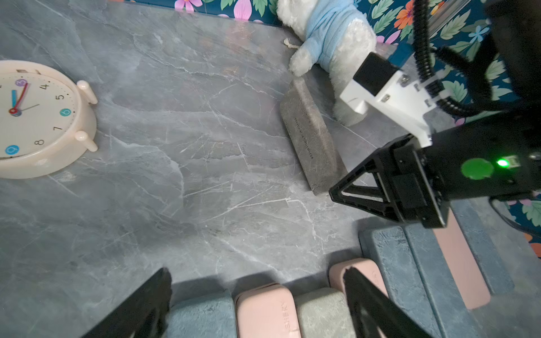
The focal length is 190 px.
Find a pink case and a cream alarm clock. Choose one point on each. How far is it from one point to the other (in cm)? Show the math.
Pink case: at (265, 309), depth ≈ 20.6 cm
Cream alarm clock: at (48, 117), depth ≈ 21.2 cm
Offset across the image ≈ 31.4 cm
Depth offset = 21.2 - 20.6 = 0.6 cm
Distance = sqrt(offset across the image^2 + depth offset^2) = sqrt(31.4^2 + 0.6^2) = 31.4 cm
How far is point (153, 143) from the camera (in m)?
0.267
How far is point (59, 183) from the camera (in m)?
0.219
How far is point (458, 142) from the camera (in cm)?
13.9
